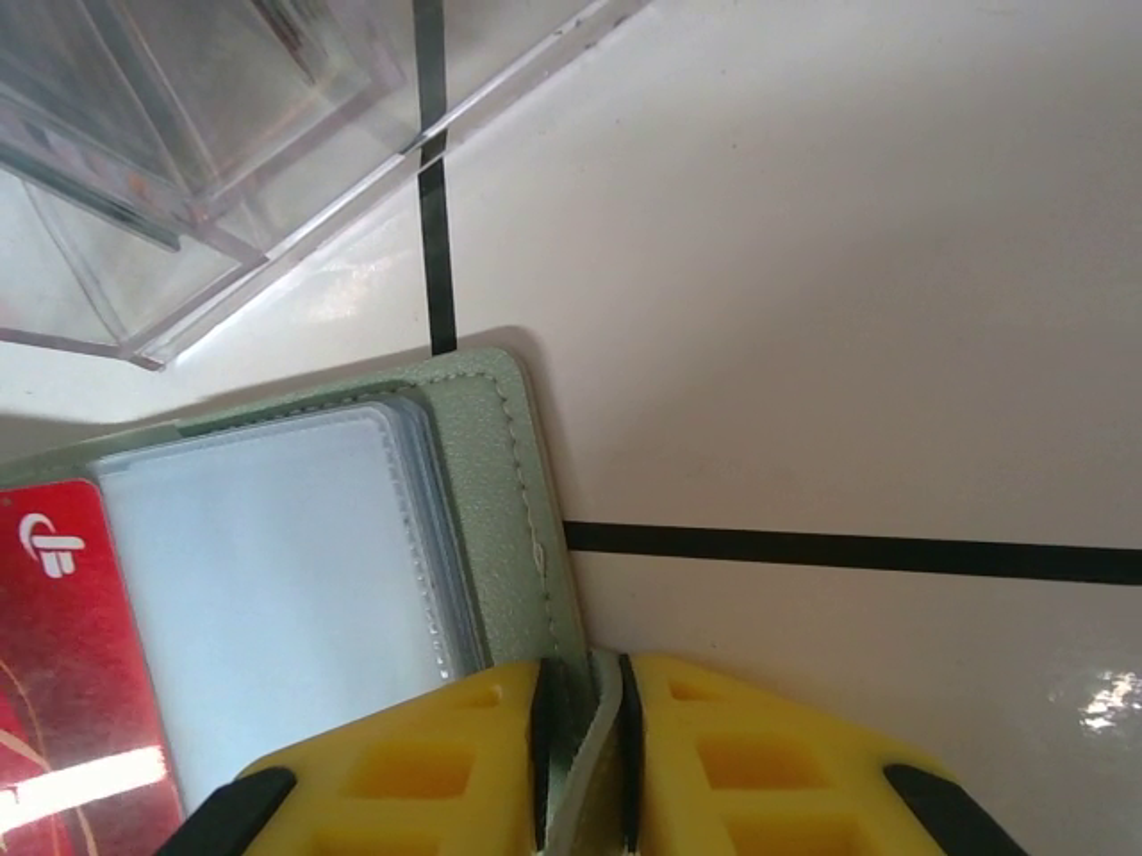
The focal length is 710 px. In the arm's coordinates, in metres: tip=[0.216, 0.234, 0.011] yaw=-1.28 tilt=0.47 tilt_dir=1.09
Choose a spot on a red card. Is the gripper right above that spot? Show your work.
Red card: pixel (63, 660)
Where the gripper would land: (586, 695)
Error right in the picture ≈ -0.084 m
Error up in the picture ≈ -0.002 m
Picture right, in the arm's axes = (cos(yaw), sin(yaw)) = (cos(-1.28), sin(-1.28)) = (0.287, -0.958)
Picture up, in the arm's axes = (-sin(yaw), cos(yaw)) = (0.958, 0.287)
Move = error right × picture right + error up × picture up = -0.084 × (0.287, -0.958) + (-0.002) × (0.958, 0.287) = (-0.026, 0.080) m
Target = tip + move = (0.216, 0.234) + (-0.026, 0.080) = (0.190, 0.314) m
Distance to move = √((-0.026)² + 0.080²) = 0.084 m
Lined up (within 0.02 m)? 0.084 ≥ 0.02, so no
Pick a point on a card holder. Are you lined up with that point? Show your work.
Card holder: pixel (509, 482)
Where the gripper would land: (586, 695)
Error right in the picture ≈ -0.011 m
Error up in the picture ≈ 0.028 m
Picture right, in the arm's axes = (cos(yaw), sin(yaw)) = (cos(-1.28), sin(-1.28)) = (0.287, -0.958)
Picture up, in the arm's axes = (-sin(yaw), cos(yaw)) = (0.958, 0.287)
Move = error right × picture right + error up × picture up = -0.011 × (0.287, -0.958) + 0.028 × (0.958, 0.287) = (0.024, 0.019) m
Target = tip + move = (0.216, 0.234) + (0.024, 0.019) = (0.240, 0.253) m
Distance to move = √(0.024² + 0.019²) = 0.031 m
Lined up (within 0.02 m)? 0.031 ≥ 0.02, so no
